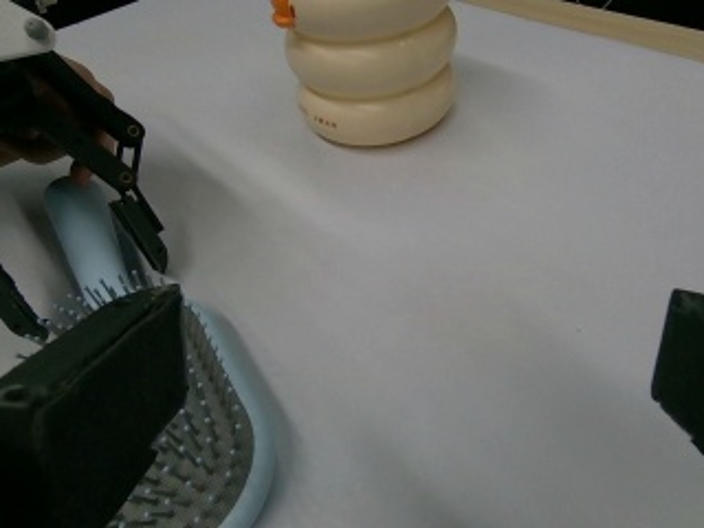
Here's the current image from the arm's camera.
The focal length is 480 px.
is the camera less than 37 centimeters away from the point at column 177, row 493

yes

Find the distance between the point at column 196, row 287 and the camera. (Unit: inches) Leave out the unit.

9.5

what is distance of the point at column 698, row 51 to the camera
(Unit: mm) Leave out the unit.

355

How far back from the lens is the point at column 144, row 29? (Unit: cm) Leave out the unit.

48.8

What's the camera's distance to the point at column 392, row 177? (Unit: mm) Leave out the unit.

275

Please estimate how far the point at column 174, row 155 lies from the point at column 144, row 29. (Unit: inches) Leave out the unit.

9.8

